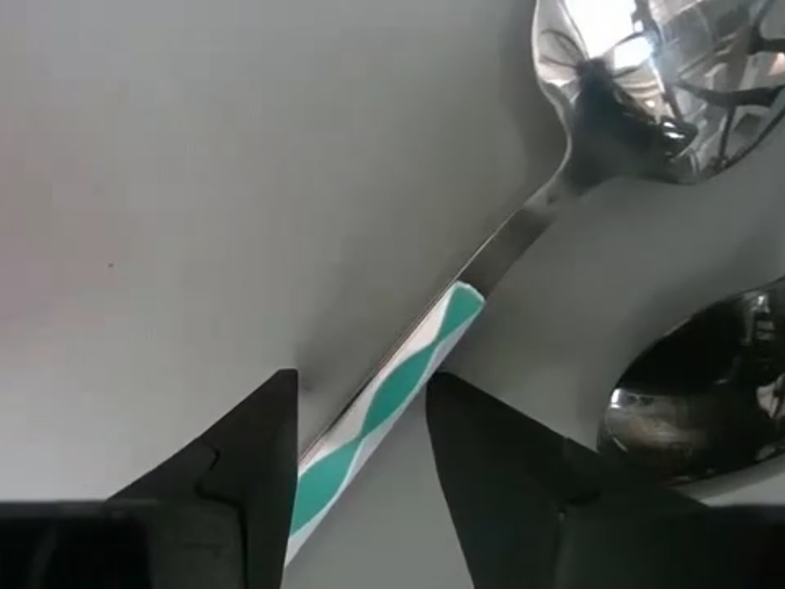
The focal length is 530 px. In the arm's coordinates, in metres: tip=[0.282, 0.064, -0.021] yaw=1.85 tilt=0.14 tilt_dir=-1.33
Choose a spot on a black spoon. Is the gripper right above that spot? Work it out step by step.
Black spoon: pixel (707, 401)
Going straight down, the gripper lands at: (367, 391)
Error right in the image ~ 0.056 m
Error up in the image ~ 0.010 m
Image right, in the arm's axes = (cos(yaw), sin(yaw)) = (cos(1.85), sin(1.85)) = (-0.276, 0.961)
Image up, in the arm's axes = (-sin(yaw), cos(yaw)) = (-0.961, -0.276)
Move = error right * image right + error up * image up = 0.056 * (-0.276, 0.961) + 0.010 * (-0.961, -0.276) = (-0.025, 0.051) m
Goal = tip + move = (0.282, 0.064) + (-0.025, 0.051) = (0.257, 0.115) m
Distance to move = sqrt((-0.025)**2 + 0.051**2) = 0.057 m
Lined up (within 0.02 m)? 0.057 >= 0.02, so no
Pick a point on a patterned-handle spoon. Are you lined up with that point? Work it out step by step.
Patterned-handle spoon: pixel (445, 336)
Going straight down, the gripper lands at: (367, 391)
Error right in the image ~ 0.012 m
Error up in the image ~ 0.021 m
Image right, in the arm's axes = (cos(yaw), sin(yaw)) = (cos(1.85), sin(1.85)) = (-0.276, 0.961)
Image up, in the arm's axes = (-sin(yaw), cos(yaw)) = (-0.961, -0.276)
Move = error right * image right + error up * image up = 0.012 * (-0.276, 0.961) + 0.021 * (-0.961, -0.276) = (-0.023, 0.006) m
Goal = tip + move = (0.282, 0.064) + (-0.023, 0.006) = (0.259, 0.070) m
Distance to move = sqrt((-0.023)**2 + 0.006**2) = 0.024 m
Lined up (within 0.02 m)? 0.024 >= 0.02, so no
